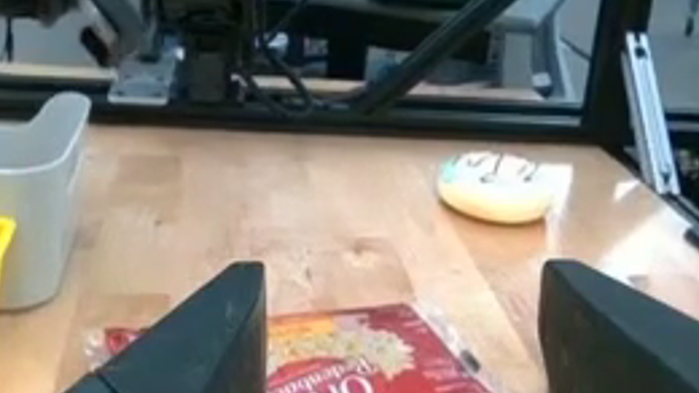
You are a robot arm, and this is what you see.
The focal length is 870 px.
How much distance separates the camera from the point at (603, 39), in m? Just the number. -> 0.771
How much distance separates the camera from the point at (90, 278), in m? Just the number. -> 0.490
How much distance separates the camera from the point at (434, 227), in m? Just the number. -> 0.596
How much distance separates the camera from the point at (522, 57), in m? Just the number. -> 1.002
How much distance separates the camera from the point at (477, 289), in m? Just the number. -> 0.523
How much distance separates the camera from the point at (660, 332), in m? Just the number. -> 0.085
